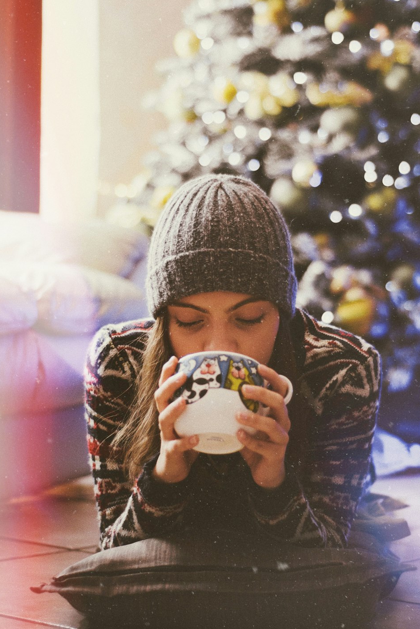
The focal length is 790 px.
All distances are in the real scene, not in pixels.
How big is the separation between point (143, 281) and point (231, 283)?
1385 millimetres

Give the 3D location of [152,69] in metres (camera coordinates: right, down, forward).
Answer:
(-0.26, -1.11, 3.57)

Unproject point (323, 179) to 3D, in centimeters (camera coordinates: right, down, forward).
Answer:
(34, -41, 240)

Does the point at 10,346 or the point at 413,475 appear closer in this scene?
the point at 10,346

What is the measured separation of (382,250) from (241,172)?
1.67 ft

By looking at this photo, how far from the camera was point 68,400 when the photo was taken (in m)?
1.94

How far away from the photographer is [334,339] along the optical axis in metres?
1.21

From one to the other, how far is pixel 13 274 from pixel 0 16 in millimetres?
1852

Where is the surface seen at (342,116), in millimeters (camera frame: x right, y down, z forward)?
(390, -587, 2345)

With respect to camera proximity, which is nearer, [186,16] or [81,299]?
[81,299]

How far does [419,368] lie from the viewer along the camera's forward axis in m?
2.44

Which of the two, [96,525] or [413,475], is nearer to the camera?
[96,525]

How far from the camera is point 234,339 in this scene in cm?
100

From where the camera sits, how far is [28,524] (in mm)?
1607

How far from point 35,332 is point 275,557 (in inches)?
39.6

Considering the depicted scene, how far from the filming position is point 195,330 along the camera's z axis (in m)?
1.04

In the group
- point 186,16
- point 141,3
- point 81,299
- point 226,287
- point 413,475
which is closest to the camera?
point 226,287

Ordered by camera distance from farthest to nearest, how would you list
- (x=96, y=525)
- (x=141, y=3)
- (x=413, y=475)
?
(x=141, y=3), (x=413, y=475), (x=96, y=525)

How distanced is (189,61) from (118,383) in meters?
1.85

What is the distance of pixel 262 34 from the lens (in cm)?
247

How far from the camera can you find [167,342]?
1105 millimetres

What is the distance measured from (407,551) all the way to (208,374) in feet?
2.57

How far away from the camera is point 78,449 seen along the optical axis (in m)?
2.03
